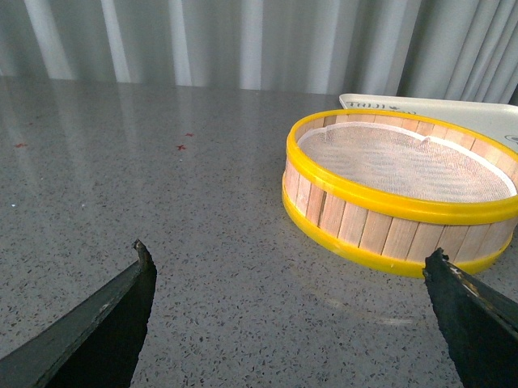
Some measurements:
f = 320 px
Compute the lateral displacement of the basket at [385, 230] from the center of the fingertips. right 8.4 cm
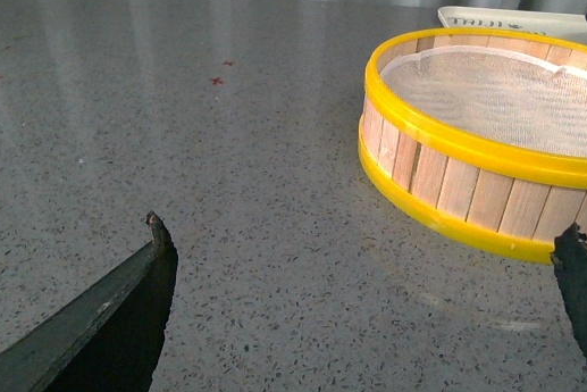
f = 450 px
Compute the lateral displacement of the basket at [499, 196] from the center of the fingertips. right 8.5 cm
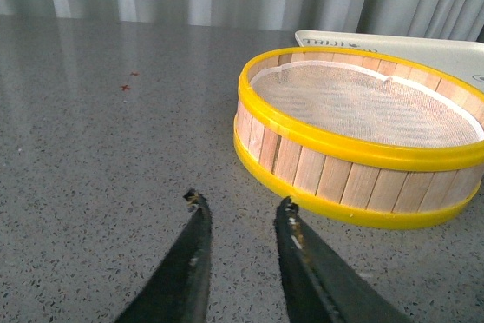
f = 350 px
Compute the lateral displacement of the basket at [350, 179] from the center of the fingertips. right 8.8 cm
